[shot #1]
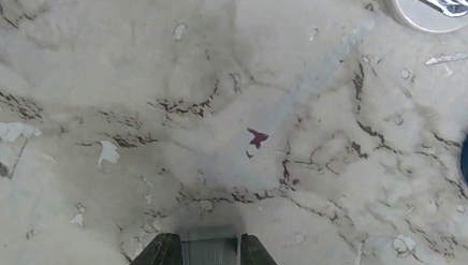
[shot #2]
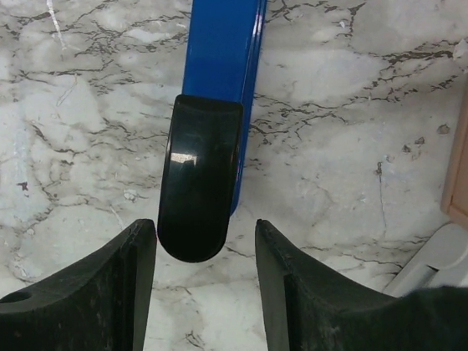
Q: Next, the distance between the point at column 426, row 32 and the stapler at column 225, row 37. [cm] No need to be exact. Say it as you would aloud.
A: Ten centimetres
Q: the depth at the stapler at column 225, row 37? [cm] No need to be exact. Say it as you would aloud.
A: Thirteen centimetres
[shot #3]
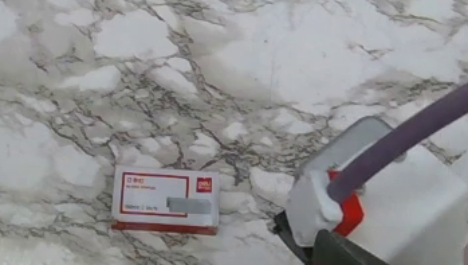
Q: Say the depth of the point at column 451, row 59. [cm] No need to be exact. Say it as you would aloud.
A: Forty-six centimetres
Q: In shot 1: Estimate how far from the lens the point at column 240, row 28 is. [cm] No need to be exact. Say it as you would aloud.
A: Thirteen centimetres
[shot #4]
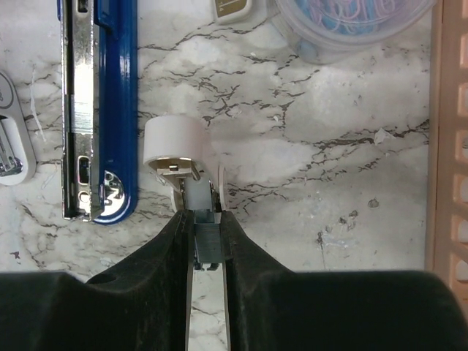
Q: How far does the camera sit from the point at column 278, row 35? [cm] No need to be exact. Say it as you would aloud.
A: Sixteen centimetres
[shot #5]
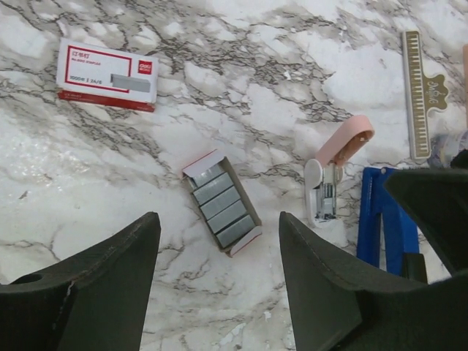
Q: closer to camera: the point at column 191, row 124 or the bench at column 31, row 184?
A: The bench at column 31, row 184
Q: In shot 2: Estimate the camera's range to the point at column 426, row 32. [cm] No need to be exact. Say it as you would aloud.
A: Seventeen centimetres
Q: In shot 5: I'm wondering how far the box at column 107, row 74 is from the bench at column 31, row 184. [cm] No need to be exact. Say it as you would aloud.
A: Nine centimetres
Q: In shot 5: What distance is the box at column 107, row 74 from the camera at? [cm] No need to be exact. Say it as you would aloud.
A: Twenty-three centimetres
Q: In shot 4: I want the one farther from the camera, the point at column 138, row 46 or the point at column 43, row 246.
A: The point at column 43, row 246
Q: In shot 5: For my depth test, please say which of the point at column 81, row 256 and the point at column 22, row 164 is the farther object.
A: The point at column 22, row 164
